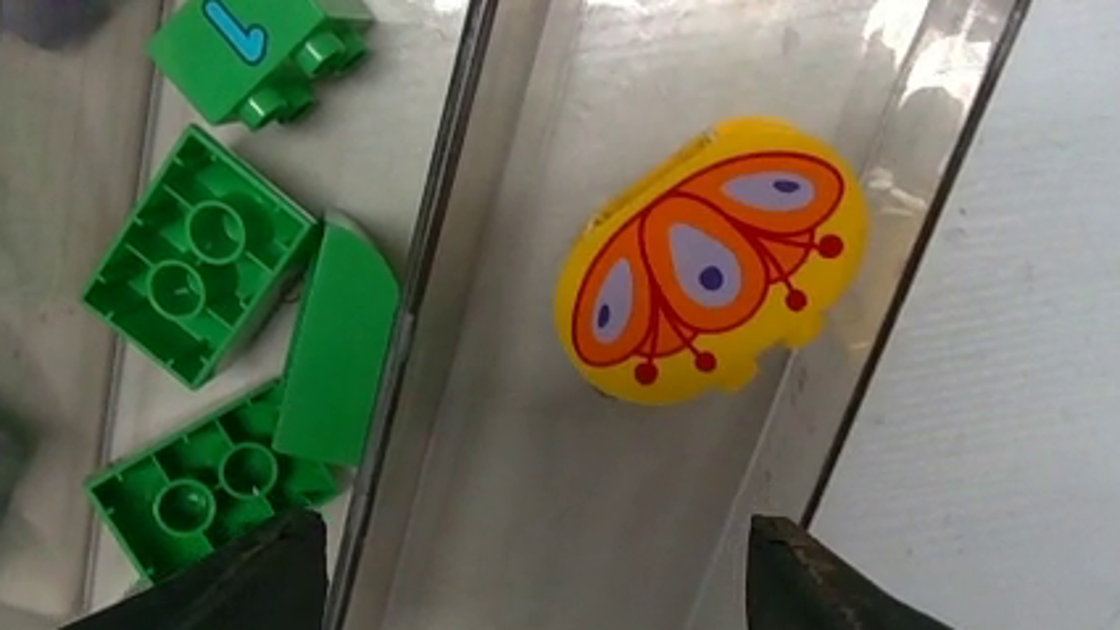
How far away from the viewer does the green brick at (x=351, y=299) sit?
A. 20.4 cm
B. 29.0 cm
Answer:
A.
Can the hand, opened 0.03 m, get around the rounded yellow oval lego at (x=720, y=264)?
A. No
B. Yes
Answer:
A.
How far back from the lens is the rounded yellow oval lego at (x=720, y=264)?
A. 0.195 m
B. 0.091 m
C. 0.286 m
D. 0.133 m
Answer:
A.
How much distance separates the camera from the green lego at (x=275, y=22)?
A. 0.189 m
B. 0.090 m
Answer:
A.
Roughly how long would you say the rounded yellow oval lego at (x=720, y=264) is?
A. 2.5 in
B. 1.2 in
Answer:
A.
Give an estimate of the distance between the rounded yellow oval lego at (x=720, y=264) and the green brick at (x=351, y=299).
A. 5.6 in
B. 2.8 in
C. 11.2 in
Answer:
B.
